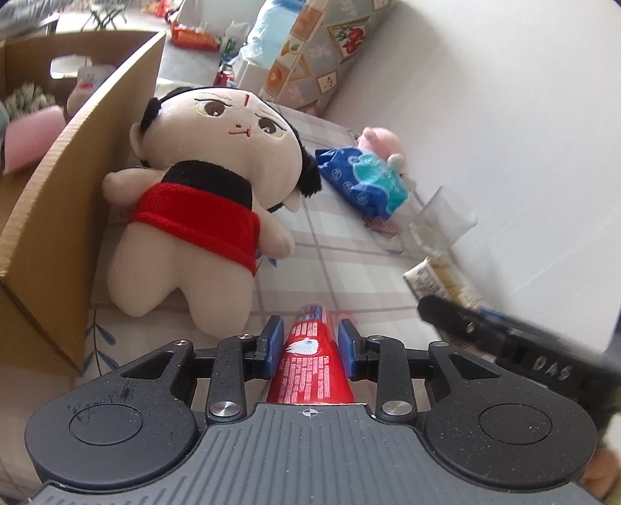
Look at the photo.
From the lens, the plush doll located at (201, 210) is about 168 mm away.
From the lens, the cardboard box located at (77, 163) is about 111 mm away.
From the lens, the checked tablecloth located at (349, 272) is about 298 mm away.
